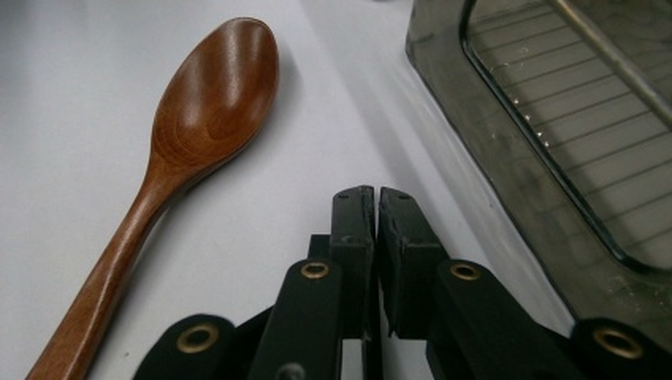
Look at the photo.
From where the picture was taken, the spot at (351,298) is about 7.1 centimeters away.
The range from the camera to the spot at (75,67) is 15.2 centimeters.
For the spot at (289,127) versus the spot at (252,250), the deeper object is the spot at (289,127).
